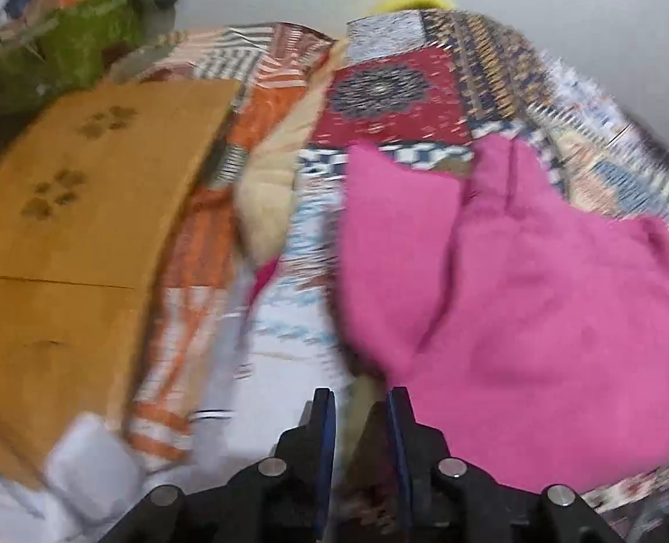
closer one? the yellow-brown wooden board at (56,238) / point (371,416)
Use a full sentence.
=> Checking the yellow-brown wooden board at (56,238) against point (371,416), the one with less depth is point (371,416).
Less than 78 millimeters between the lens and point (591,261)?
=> No
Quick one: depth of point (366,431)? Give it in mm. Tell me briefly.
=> The range from the camera to point (366,431) is 117 millimeters.
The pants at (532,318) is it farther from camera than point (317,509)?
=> Yes
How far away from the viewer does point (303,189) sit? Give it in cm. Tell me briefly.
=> The depth of point (303,189) is 23.2 centimeters.
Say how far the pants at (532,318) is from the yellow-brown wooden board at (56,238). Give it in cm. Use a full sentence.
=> A straight line from the pants at (532,318) to the yellow-brown wooden board at (56,238) would be 35.9 centimeters long.
